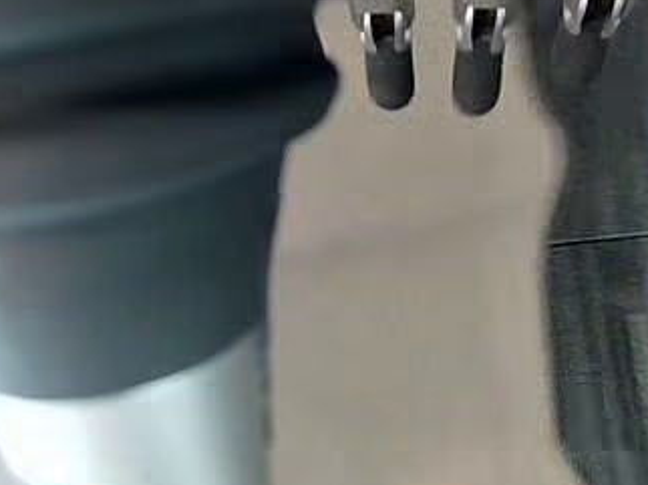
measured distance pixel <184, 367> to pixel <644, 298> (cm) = 54.4
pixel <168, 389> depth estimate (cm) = 7.6
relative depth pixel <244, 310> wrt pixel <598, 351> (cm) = -47.9
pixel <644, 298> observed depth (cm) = 52.5
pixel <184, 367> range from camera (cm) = 7.5
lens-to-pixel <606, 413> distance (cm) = 55.4
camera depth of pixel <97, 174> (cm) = 6.0
